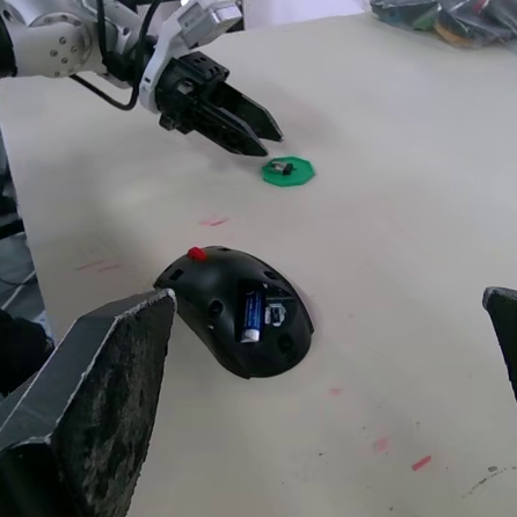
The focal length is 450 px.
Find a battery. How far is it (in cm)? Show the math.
Position in the image: (254, 298)
Edge pixels: (250, 342), (255, 290)
Size in the image = √((255 − 250)² + (342 − 290)²) = 52 px
Real size ≈ 3.0 cm
Distance from the camera = focal length × real size ÷ size in the image = 450 × 3.0 ÷ 52 = 26.0 cm
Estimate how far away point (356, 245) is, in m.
0.328
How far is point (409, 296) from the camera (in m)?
0.288
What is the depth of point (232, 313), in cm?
24.9
